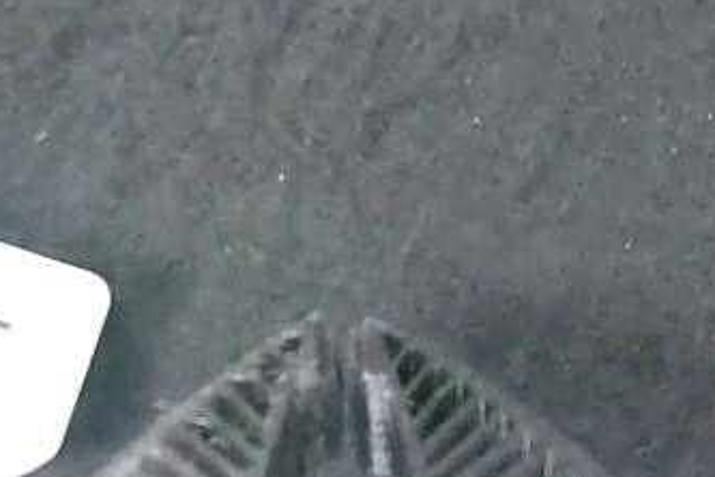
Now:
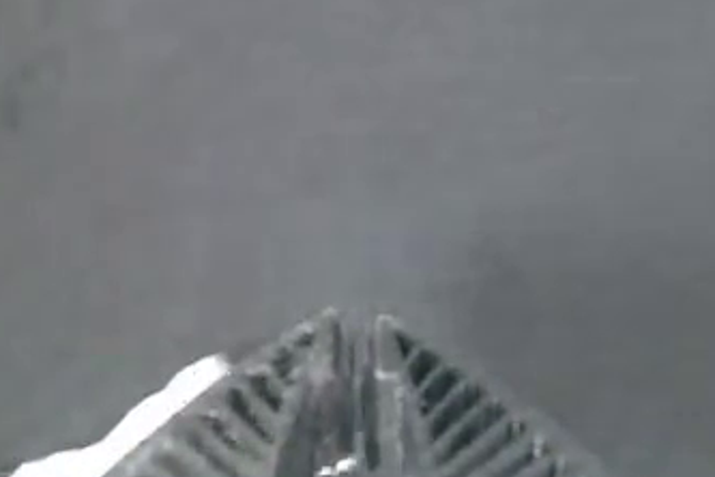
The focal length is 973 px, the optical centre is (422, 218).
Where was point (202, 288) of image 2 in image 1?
[481, 364]
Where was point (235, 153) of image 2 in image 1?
[555, 248]
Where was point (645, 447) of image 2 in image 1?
out of view
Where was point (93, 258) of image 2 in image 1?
[386, 300]
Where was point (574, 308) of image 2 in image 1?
out of view
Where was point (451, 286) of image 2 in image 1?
out of view
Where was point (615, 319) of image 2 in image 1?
out of view
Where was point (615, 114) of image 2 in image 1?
out of view
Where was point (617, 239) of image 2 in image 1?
out of view
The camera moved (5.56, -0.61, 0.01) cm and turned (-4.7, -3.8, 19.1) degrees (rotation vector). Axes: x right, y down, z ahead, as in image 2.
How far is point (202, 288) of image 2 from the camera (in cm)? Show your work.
Match in image 1: (481, 364)
Lens distortion: small
With the camera's turn undone = (481, 364) rotated by (4.7, 3.8, -19.1) degrees = (576, 248)
Disparity in x = 576 - 202 = 374 px
Pixels from centre = 576 - 422 = 154 px
Depth = (focal length * move right - pixels from centre * move ahead) / disparity = (973 * 5.56 - 154 * 0.01) / 374 = (5409.88 - 1.54) / 374 = 5408.34 / 374 = 14.5 cm
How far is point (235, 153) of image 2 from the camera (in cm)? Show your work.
Match in image 1: (555, 248)
Lens distortion: small
With the camera's turn undone = (555, 248) rotated by (4.7, 3.8, -19.1) degrees = (610, 113)
Disparity in x = 610 - 235 = 375 px
Pixels from centre = 610 - 422 = 188 px
Depth = (focal length * move right - pixels from centre * move ahead) / disparity = (973 * 5.56 - 188 * 0.01) / 375 = (5409.88 - 1.88) / 375 = 5408 / 375 = 14.4 cm
